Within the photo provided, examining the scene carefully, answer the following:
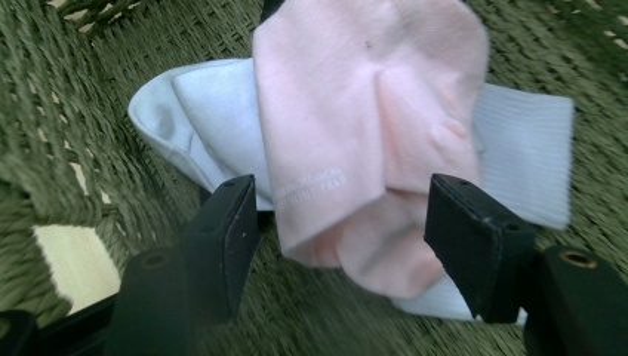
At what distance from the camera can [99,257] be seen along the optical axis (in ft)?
0.639

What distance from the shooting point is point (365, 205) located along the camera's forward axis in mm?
118

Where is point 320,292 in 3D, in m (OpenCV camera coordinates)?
(0.004, 0.062, 0.172)

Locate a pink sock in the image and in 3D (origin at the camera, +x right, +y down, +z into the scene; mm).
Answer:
[371,126], at (22, -19, 121)

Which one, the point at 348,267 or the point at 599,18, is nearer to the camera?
the point at 348,267

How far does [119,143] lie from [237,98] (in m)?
0.071

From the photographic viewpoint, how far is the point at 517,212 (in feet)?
0.504

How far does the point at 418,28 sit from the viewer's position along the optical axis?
12.4cm

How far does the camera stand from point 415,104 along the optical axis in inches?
4.81

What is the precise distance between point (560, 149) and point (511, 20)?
0.270 feet

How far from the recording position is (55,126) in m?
0.128

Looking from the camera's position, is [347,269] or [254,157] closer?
[347,269]

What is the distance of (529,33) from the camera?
0.184 metres

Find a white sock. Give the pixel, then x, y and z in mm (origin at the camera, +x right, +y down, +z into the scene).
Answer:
(208, 111), at (-50, -31, 154)

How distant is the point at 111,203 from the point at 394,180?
0.376 feet

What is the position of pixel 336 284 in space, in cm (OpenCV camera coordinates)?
(1.3, 5.7, 17.2)

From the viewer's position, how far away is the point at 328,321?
0.169 m

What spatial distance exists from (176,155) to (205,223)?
99 millimetres

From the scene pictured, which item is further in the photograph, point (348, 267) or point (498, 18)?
point (498, 18)
